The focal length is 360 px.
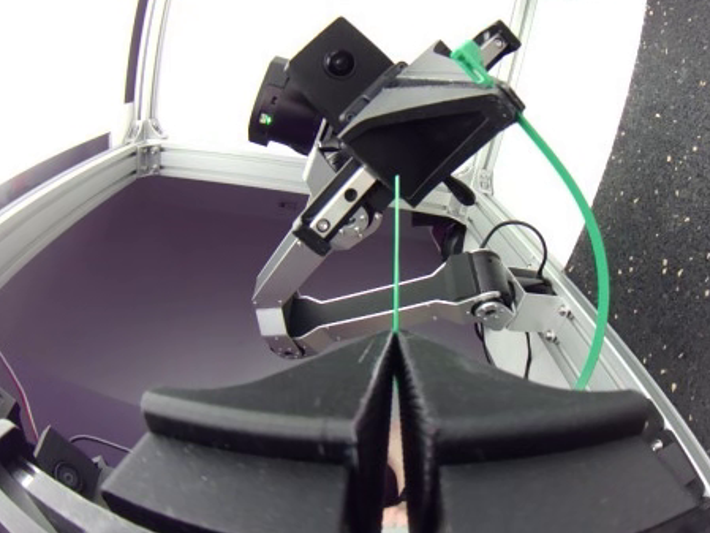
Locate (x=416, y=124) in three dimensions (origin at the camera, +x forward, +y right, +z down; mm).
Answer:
(136, 24, -58)

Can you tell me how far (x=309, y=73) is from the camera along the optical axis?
0.175m

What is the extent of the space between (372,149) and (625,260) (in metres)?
0.326

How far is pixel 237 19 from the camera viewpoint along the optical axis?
577 mm

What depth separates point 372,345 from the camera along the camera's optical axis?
94mm

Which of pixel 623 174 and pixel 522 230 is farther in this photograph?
pixel 522 230

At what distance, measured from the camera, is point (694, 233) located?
0.700ft

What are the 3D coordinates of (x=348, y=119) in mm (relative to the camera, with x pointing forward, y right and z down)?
(178, -5, -77)

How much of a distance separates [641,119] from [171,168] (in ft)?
2.686

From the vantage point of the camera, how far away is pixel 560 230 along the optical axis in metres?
0.453

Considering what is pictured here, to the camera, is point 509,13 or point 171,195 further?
point 171,195

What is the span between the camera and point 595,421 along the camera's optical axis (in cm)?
3.6

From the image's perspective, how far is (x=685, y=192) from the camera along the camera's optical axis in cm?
22.4

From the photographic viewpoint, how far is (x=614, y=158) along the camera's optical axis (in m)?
0.328

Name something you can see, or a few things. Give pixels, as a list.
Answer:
- strap [397, 261]

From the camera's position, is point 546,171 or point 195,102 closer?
point 546,171

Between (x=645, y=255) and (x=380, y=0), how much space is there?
2.105 feet

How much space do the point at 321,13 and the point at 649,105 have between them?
1.962 feet
